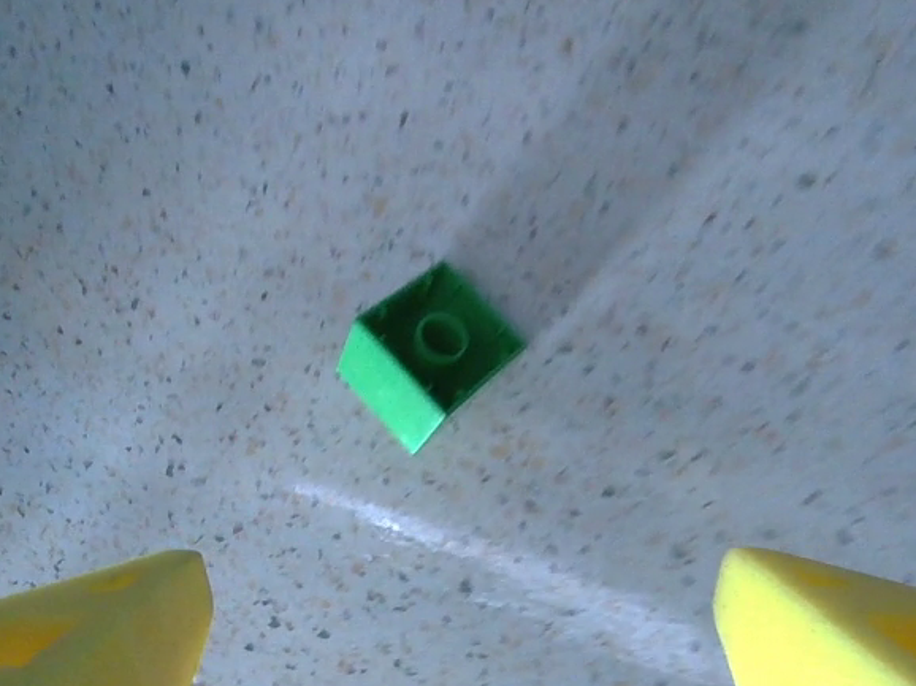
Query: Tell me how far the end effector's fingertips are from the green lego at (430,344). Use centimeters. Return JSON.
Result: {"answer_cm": 6.9}
